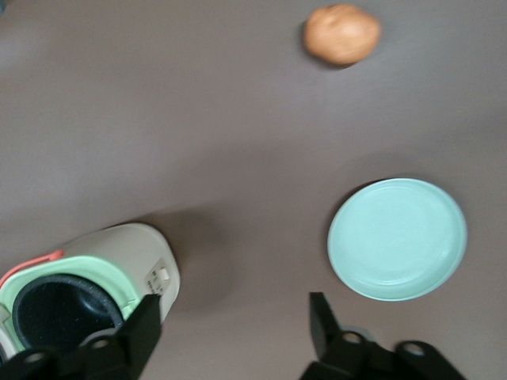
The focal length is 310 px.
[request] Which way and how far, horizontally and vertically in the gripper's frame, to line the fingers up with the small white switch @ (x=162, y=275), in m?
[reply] 0.129 metres left and 0.108 metres down
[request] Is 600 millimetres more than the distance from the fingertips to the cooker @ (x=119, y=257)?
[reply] Yes
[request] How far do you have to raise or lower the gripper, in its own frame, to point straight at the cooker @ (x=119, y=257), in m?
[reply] 0.059 metres down
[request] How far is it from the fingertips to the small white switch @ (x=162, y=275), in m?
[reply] 0.325 metres
